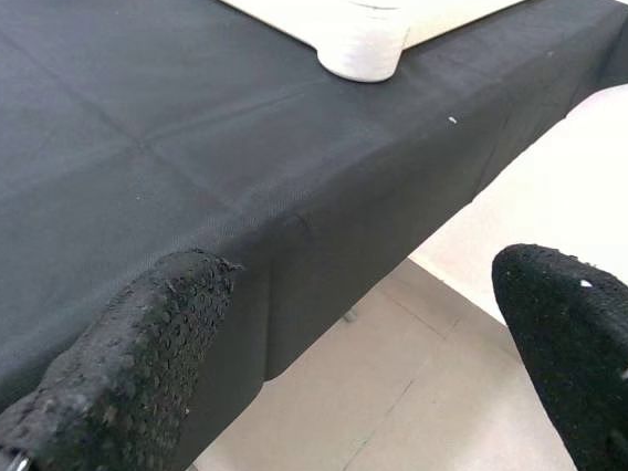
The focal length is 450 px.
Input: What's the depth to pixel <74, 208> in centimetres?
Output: Roughly 18.7 cm.
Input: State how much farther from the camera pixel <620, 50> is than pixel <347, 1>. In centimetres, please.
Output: Roughly 33.0 cm.
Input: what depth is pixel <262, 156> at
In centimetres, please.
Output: Roughly 22.9 cm.
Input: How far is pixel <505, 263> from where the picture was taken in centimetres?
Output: Roughly 9.5 cm.
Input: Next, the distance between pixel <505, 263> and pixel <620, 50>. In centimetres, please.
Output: Roughly 66.8 cm.
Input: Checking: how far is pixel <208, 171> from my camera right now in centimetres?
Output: Roughly 21.5 cm.
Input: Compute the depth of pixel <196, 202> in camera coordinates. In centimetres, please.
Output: Roughly 19.9 cm.
